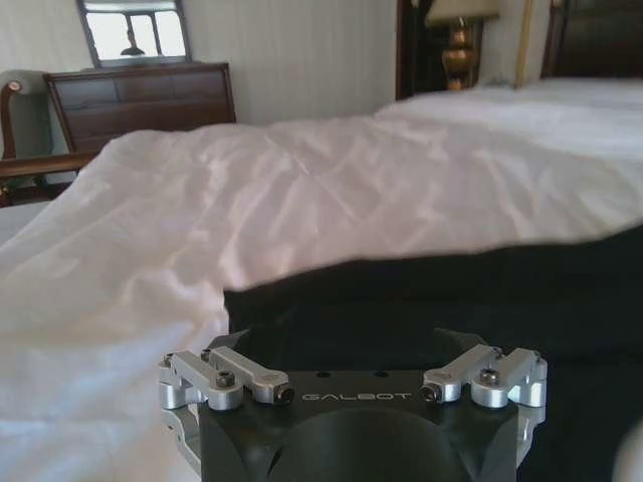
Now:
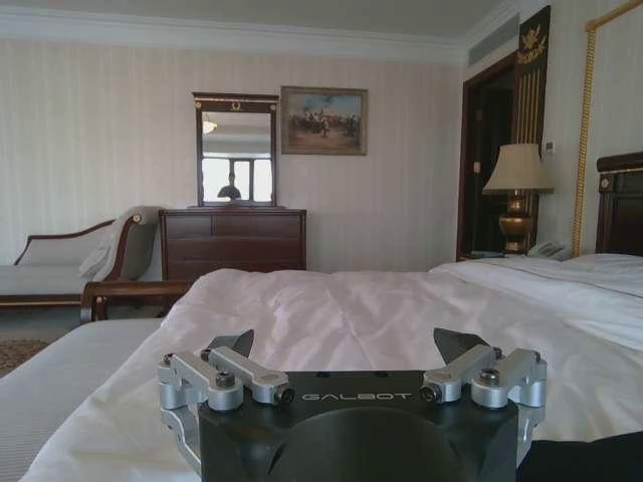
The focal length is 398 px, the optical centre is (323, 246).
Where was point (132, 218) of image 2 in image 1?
[8, 86]
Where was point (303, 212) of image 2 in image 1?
[225, 66]
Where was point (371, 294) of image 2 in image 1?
[317, 137]
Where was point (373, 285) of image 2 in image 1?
[318, 129]
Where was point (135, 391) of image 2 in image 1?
[31, 262]
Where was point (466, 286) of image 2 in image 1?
[420, 120]
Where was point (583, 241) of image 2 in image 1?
[527, 72]
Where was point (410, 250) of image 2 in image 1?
[347, 103]
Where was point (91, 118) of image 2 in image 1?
out of view
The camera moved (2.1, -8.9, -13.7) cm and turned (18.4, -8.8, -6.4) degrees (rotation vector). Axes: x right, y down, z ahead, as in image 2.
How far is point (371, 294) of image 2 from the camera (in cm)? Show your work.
In image 1: (317, 137)
Lens distortion: small
With the camera's turn undone = (317, 137) rotated by (-18.4, 8.8, 6.4) degrees = (383, 270)
Parallax in y = 270 - 294 = -24 px
Pixels from centre = 270 - 246 = 24 px
Depth = (focal length * move down - pixels from centre * move ahead) / parallax = (398 * (-8.9) - 24 * (-13.7)) / (-24) = (-3542.2 - (-328.8)) / (-24) = -3213.4 / (-24) = 133.9 cm
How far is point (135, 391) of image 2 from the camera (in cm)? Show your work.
In image 1: (31, 262)
Lens distortion: small
With the camera's turn undone = (31, 262) rotated by (-18.4, 8.8, 6.4) degrees = (98, 359)
Parallax in x = 98 - 135 = -37 px
Pixels from centre = 98 - 323 = -225 px
Depth = (focal length * move right - pixels from centre * move ahead) / parallax = (398 * 2.1 - (-225) * (-13.7)) / (-37) = (835.8 - 3082.5) / (-37) = -2246.7 / (-37) = 60.7 cm
